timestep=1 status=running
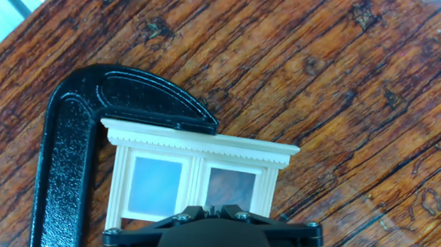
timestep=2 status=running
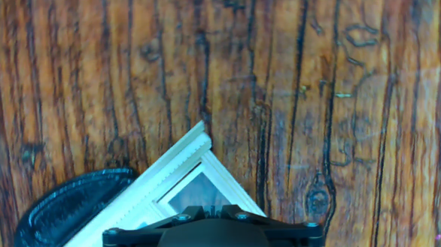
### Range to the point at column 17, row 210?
11.9 in

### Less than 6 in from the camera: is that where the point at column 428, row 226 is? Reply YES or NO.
NO

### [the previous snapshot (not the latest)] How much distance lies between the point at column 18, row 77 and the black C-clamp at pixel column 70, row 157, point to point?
3.2 in

